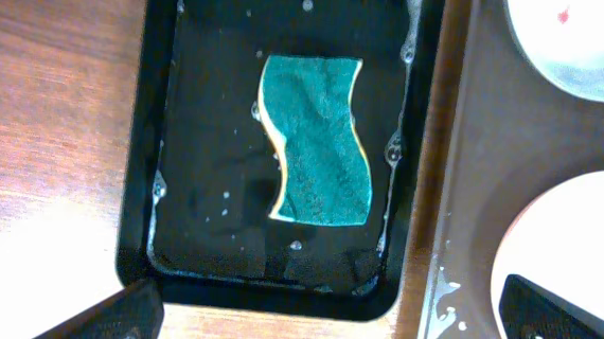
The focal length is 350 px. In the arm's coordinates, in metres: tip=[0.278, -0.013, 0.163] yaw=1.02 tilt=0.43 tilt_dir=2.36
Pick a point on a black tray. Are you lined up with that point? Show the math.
Black tray: at (206, 232)
Spot straight below the gripper: (310, 211)
Error right in the picture ~ -0.078 m
Error up in the picture ~ -0.018 m
Picture right, in the arm's axes = (cos(yaw), sin(yaw)) = (cos(1.02), sin(1.02)) = (0.523, 0.852)
Picture up, in the arm's axes = (-sin(yaw), cos(yaw)) = (-0.852, 0.523)
Move = error right * picture right + error up * picture up = -0.078 * (0.523, 0.852) + (-0.018) * (-0.852, 0.523) = (-0.025, -0.076) m
New position = tip + move = (0.278, -0.013) + (-0.025, -0.076) = (0.253, -0.089) m
Length of the move = sqrt((-0.025)**2 + (-0.076)**2) = 0.080 m
Lined up (within 0.02 m)? 0.080 >= 0.02, so no
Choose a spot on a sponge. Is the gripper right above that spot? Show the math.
Sponge: at (315, 140)
Spot straight below the gripper: (310, 211)
Error right in the picture ~ 0.003 m
Error up in the picture ~ 0.052 m
Picture right, in the arm's axes = (cos(yaw), sin(yaw)) = (cos(1.02), sin(1.02)) = (0.523, 0.852)
Picture up, in the arm's axes = (-sin(yaw), cos(yaw)) = (-0.852, 0.523)
Move = error right * picture right + error up * picture up = 0.003 * (0.523, 0.852) + 0.052 * (-0.852, 0.523) = (-0.043, 0.030) m
New position = tip + move = (0.278, -0.013) + (-0.043, 0.030) = (0.235, 0.017) m
Length of the move = sqrt((-0.043)**2 + 0.030**2) = 0.052 m
Lined up (within 0.02 m)? 0.052 >= 0.02, so no
